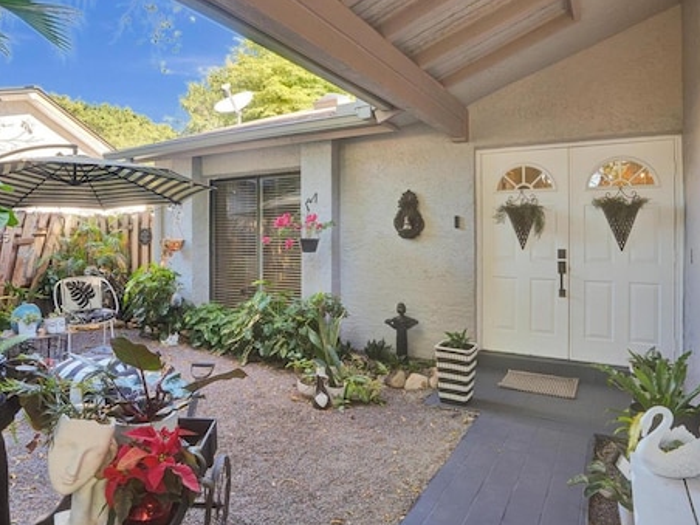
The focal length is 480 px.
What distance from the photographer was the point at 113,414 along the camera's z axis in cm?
177

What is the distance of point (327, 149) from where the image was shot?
5.91 m

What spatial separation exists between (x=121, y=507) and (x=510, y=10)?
4.00 meters

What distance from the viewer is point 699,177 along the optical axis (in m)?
3.75

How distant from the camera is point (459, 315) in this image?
5.49 meters

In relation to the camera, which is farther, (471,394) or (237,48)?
(237,48)

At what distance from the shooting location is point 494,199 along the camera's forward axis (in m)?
5.34

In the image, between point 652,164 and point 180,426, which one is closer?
point 180,426

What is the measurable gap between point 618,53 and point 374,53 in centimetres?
290

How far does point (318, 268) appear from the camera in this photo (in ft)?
19.9

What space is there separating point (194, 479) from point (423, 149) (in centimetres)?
475

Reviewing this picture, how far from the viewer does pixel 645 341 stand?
4891 millimetres

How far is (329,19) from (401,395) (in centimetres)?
342

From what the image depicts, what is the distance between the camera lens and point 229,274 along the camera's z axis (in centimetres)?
707

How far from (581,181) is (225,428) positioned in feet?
13.5

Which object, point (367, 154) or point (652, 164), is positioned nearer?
point (652, 164)

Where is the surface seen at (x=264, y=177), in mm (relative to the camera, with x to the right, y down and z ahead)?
(-1254, -1230, 6721)

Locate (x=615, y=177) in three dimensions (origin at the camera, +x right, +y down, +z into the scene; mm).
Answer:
(2577, -845, 4895)

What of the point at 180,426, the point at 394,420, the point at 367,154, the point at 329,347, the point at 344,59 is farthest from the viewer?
the point at 367,154

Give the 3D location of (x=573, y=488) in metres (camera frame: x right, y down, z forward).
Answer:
(1.31, 1.33, 3.03)

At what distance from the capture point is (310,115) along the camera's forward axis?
568 cm

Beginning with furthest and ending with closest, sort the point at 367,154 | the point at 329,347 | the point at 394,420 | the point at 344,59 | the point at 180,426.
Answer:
the point at 367,154 → the point at 329,347 → the point at 394,420 → the point at 344,59 → the point at 180,426

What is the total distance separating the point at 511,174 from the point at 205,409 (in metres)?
3.92
